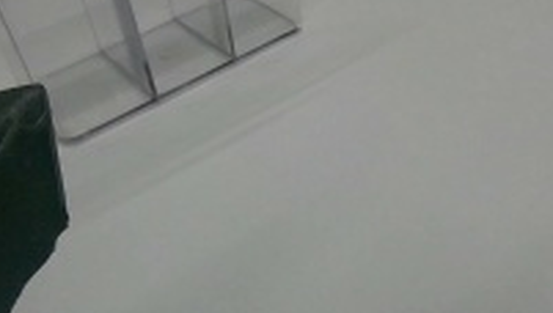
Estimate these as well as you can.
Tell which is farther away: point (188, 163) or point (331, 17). Point (331, 17)
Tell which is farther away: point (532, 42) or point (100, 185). Point (532, 42)
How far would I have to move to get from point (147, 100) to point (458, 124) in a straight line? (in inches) Roughly 5 inches
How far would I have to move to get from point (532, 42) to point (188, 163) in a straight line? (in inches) Roughly 6 inches
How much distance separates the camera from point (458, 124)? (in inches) Roughly 9 inches
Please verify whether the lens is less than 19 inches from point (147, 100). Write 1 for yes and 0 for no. 1
